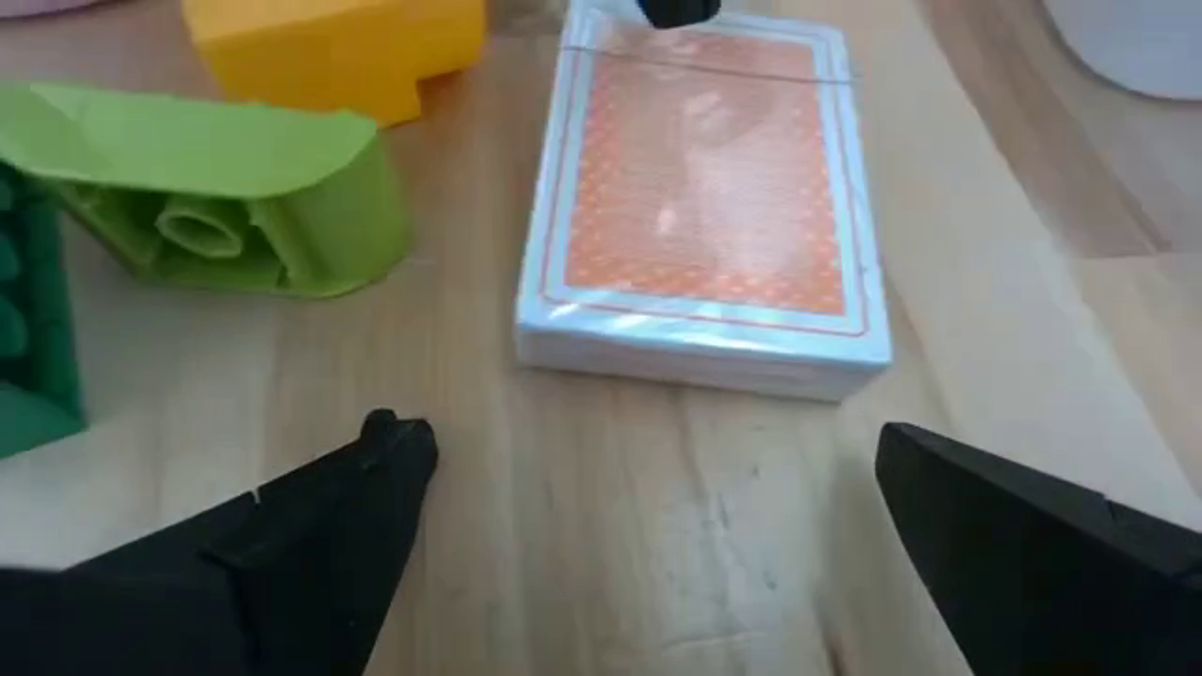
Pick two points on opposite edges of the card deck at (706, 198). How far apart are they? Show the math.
Physical span ≈ 6.5 cm
Endpoints: (540, 178), (872, 218)
Span in the image = √((872 - 540)² + (218 - 178)²) = 334 px
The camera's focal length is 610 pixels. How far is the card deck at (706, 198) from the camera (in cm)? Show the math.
Distance = focal length × physical span / span in the image = 610 × 6.5 / 334 = 11.9 cm
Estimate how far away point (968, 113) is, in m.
0.16
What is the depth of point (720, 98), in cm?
13.1
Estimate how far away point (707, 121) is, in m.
0.13
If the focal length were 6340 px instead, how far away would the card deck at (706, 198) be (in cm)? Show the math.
Distance = focal length × physical span / span in the image = 6340 × 6.5 / 334 = 123.4 cm
